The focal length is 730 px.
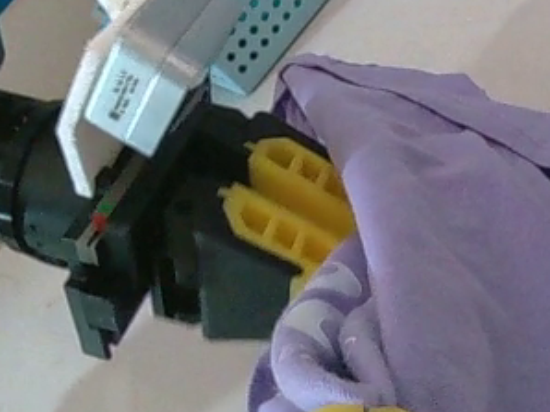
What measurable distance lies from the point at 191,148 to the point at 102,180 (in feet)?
0.103

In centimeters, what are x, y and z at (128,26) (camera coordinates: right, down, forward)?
(-3.9, -4.8, 19.9)

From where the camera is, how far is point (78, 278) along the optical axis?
24.5 centimetres

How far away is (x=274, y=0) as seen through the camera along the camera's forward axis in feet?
1.966

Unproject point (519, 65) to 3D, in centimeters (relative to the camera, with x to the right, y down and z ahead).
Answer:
(15.4, -8.9, 44.1)

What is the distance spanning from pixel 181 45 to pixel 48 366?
444 millimetres

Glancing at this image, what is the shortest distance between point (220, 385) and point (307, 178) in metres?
0.228

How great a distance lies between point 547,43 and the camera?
17.20 inches

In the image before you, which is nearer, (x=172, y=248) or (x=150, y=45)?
(x=150, y=45)

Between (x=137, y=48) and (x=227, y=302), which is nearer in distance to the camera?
(x=137, y=48)

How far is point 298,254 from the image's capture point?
0.780 feet

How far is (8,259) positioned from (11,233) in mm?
495

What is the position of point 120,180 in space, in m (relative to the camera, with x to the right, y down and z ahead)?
(-0.050, -0.009, 0.245)

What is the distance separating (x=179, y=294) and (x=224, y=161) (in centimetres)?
5.1

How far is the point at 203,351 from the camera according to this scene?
48.1cm

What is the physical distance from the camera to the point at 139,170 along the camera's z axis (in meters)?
0.246

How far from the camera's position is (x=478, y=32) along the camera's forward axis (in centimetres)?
48.3

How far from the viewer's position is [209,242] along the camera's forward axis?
0.763ft

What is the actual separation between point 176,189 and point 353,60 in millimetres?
341

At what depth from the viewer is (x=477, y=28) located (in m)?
0.486
